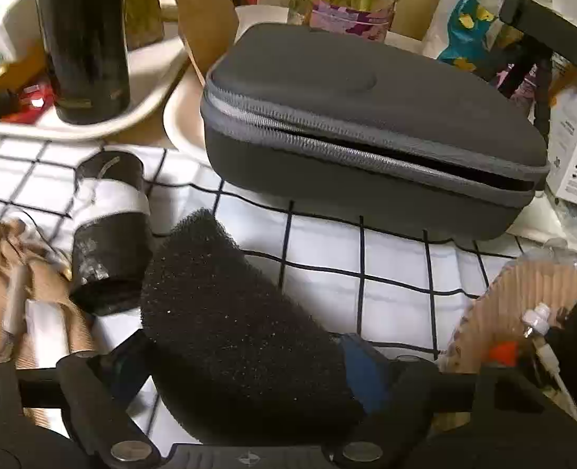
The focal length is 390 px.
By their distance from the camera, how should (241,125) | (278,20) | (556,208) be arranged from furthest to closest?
(278,20)
(556,208)
(241,125)

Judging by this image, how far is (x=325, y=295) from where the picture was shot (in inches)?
8.41

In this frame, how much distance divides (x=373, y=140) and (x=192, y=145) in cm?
12.8

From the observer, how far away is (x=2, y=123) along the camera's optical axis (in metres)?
0.241

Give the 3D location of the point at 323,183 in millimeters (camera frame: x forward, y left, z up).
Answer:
(208, -19, 27)

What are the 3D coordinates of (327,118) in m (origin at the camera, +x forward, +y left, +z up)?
(0.183, -0.019, 0.055)

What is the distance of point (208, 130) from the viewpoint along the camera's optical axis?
0.202 m

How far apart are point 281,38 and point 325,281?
161mm

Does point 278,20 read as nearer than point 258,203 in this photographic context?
No

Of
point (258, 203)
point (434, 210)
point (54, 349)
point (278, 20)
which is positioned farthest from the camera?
point (278, 20)

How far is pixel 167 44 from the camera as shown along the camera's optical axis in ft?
1.179

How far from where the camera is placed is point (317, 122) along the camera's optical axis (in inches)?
7.20

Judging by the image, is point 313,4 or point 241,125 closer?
point 241,125

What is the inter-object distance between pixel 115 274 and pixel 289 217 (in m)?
0.112

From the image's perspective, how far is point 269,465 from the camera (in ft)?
0.178

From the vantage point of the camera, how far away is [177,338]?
0.403 feet

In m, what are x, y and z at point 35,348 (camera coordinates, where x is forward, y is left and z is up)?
(0.152, 0.117, -0.054)

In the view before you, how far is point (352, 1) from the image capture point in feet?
1.041

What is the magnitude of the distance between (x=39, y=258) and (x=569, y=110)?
1.316 feet

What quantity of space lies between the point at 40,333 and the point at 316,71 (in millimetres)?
203

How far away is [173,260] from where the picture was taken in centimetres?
13.9

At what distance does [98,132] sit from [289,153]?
148 mm

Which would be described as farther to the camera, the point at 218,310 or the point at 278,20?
the point at 278,20
